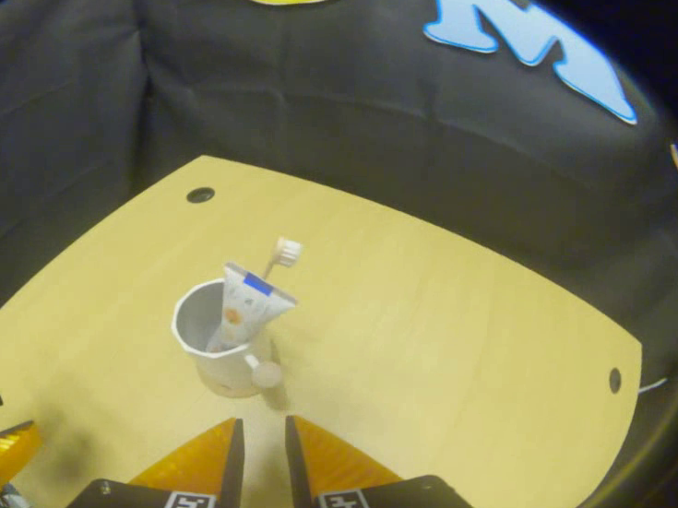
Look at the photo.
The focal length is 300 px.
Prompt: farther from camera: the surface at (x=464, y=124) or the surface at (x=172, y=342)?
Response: the surface at (x=464, y=124)

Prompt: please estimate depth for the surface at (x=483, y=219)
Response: 0.48 m

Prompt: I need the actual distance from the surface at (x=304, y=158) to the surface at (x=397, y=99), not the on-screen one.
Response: 0.25 m

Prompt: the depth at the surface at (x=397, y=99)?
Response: 0.43 m

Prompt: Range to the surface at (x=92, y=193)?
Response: 0.69 m

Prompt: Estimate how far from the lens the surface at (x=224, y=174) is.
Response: 0.57 m

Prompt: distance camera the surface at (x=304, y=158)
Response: 0.61 m

